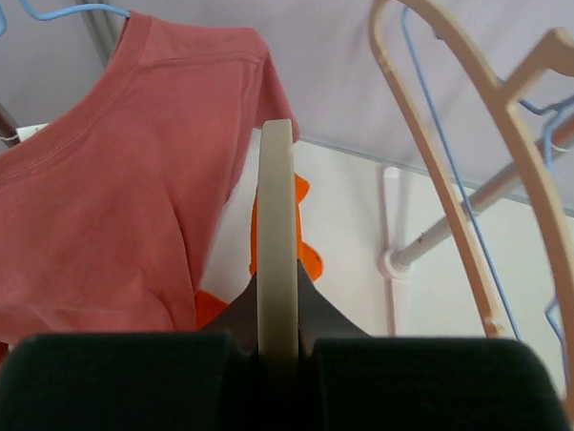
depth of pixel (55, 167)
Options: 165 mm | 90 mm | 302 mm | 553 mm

302 mm

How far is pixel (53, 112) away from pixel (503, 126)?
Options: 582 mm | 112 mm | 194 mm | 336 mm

582 mm

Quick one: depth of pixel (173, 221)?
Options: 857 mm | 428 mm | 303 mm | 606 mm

428 mm

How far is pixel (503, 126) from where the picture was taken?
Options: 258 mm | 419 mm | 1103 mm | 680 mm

258 mm

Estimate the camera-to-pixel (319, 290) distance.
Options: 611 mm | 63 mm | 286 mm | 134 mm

611 mm

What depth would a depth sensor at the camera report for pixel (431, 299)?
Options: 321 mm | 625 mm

625 mm

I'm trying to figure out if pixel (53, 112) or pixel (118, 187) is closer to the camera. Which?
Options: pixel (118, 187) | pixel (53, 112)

pixel (118, 187)

